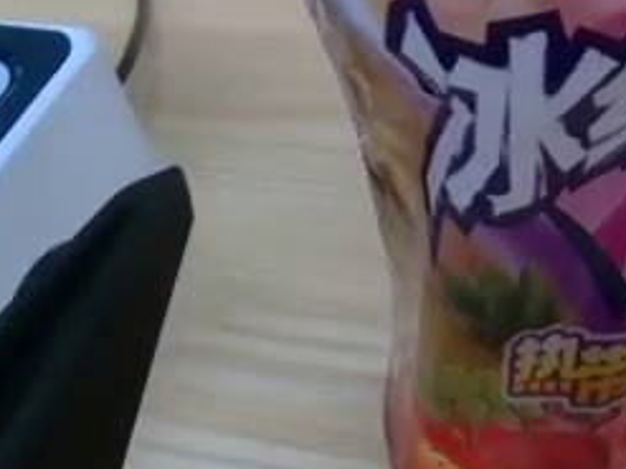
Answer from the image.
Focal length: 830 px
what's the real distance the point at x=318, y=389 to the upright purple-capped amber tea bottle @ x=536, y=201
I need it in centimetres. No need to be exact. 14 centimetres
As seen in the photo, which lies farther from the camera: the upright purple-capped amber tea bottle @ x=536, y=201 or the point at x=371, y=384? the point at x=371, y=384
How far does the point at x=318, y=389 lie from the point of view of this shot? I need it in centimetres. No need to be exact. 22 centimetres
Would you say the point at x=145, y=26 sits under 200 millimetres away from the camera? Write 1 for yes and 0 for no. 0
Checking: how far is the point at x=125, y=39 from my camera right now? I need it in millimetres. 374 millimetres
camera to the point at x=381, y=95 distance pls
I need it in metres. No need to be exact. 0.09 metres
